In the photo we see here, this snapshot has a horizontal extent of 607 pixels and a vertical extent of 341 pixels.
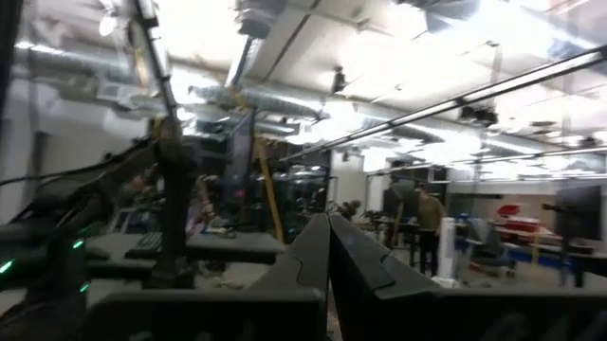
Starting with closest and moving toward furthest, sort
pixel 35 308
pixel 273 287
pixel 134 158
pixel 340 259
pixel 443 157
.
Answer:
pixel 273 287 < pixel 340 259 < pixel 35 308 < pixel 134 158 < pixel 443 157

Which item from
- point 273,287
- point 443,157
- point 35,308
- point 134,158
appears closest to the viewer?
point 273,287

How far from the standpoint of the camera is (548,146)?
15.840 ft

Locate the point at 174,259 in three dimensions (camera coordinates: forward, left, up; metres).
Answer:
(0.635, 0.262, -0.182)

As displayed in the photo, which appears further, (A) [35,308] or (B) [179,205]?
(B) [179,205]

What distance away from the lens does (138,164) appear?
52.4 centimetres

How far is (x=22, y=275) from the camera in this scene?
36.1 centimetres

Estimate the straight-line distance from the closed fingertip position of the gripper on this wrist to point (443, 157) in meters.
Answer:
5.700

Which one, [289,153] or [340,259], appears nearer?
[340,259]

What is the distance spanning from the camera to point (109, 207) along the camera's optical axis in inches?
17.42

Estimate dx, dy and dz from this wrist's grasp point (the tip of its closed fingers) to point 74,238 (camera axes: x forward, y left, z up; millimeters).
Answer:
(292, 311, -70)

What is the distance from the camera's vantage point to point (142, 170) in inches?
21.18

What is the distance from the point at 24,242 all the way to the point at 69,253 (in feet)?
0.171

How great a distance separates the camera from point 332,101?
15.014ft

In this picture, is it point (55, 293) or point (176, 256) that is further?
point (176, 256)

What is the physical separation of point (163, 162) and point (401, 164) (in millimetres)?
5157

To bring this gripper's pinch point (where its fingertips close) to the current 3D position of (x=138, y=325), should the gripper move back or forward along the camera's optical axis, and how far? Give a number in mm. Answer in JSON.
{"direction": "back", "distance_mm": 73}

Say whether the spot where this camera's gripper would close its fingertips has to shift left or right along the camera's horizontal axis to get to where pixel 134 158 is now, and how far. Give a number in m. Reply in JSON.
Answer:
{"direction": "left", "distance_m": 0.292}

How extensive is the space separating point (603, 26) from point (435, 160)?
300.7 centimetres

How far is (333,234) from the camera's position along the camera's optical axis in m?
0.090

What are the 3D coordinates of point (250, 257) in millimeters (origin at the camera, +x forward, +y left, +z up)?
(1106, 181, -309)

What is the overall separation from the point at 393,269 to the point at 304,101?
177.62 inches

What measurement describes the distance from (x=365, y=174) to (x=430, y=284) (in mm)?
5455

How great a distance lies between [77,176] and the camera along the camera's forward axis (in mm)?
425

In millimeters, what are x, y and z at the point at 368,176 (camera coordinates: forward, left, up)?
(5387, -1188, -86)

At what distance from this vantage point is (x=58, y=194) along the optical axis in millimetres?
393

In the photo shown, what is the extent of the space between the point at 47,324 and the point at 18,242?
103 mm
